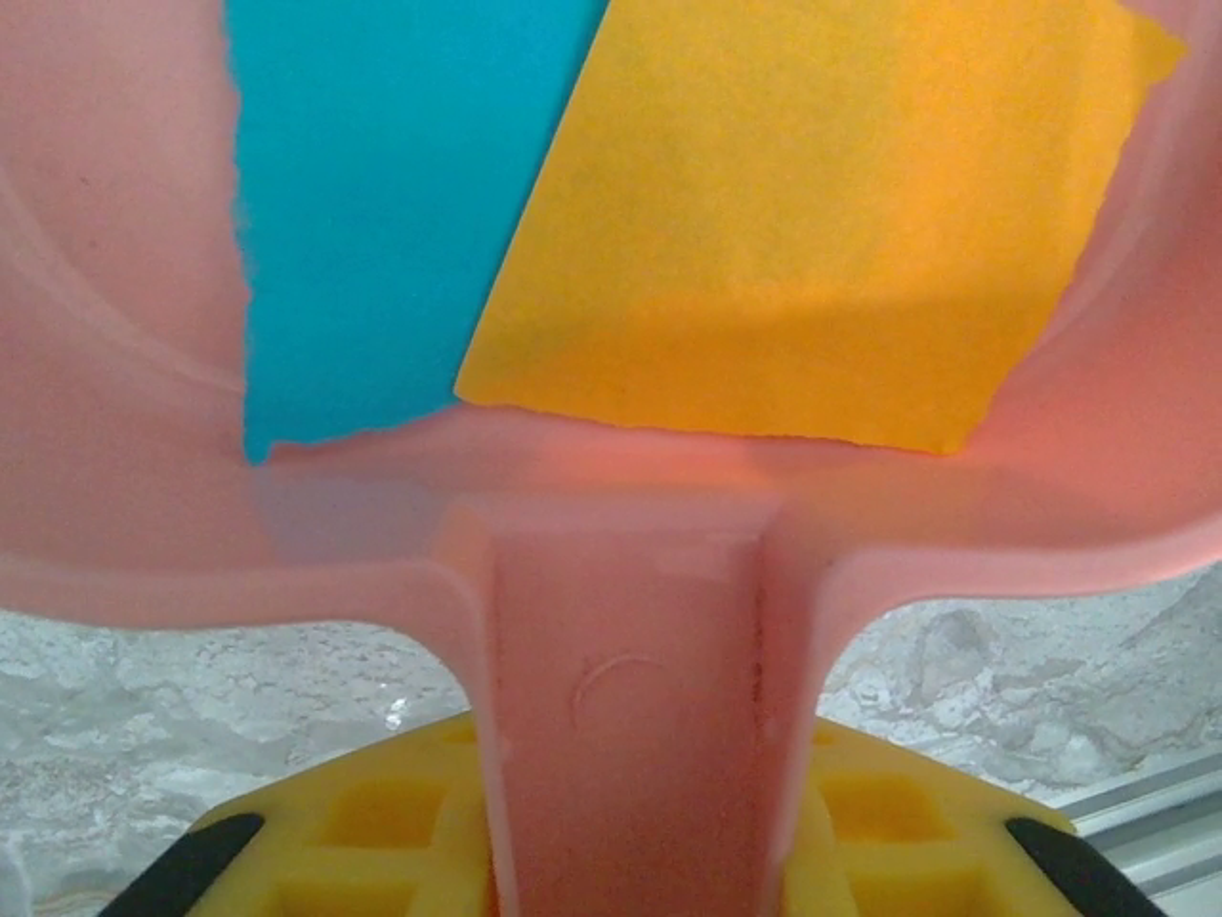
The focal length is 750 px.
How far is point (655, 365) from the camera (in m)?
0.08
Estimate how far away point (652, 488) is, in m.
0.07
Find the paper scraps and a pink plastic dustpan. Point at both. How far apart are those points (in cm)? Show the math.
Paper scraps: pixel (800, 211), depth ≈ 7.8 cm
Pink plastic dustpan: pixel (153, 499), depth ≈ 6.3 cm
Gap across the image ≈ 6.5 cm
Depth gap = 7.8 - 6.3 = 1.5 cm
Distance = sqrt(gap across the image^2 + depth gap^2) = sqrt(6.5^2 + 1.5^2) = 6.7 cm
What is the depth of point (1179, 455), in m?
0.07
